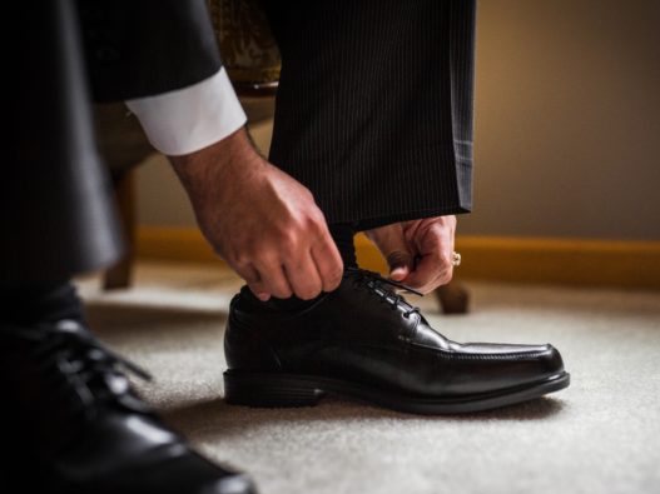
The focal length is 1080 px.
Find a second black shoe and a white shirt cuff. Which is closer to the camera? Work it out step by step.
Second black shoe: at (375, 357), depth ≈ 93.5 cm
White shirt cuff: at (190, 115), depth ≈ 82.1 cm
Comparison: 82.1 < 93.5
Answer: white shirt cuff
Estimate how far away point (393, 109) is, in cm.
97.3
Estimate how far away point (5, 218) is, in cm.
66.8
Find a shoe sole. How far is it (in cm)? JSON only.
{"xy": [392, 400], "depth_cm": 93.6}
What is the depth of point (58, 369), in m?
0.722
